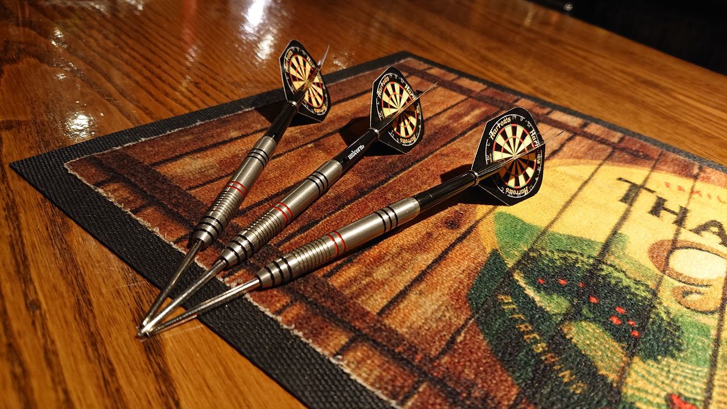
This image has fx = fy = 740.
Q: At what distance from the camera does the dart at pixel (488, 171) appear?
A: 22.6cm.
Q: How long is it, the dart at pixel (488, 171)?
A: 14.0cm.
